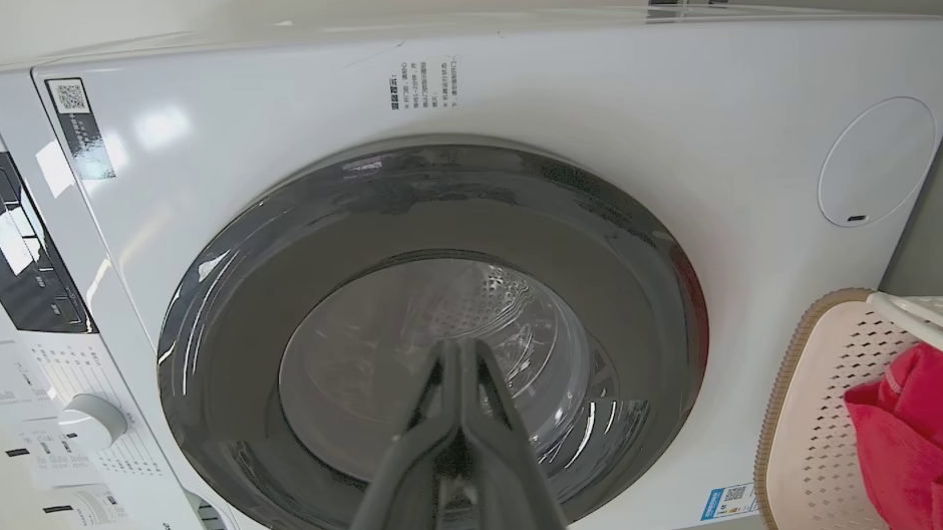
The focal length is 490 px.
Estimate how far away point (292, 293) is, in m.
0.412
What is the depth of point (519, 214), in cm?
40.0
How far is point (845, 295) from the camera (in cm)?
40.4
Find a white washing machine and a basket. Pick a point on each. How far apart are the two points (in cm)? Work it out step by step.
White washing machine: pixel (587, 187), depth ≈ 39.4 cm
Basket: pixel (863, 324), depth ≈ 44.0 cm
Gap across the image ≈ 28.8 cm
Depth gap = 44.0 − 39.4 = 4.6 cm
Distance = √(gap across the image² + depth gap²) = √(28.8² + 4.6²) = 29.2 cm
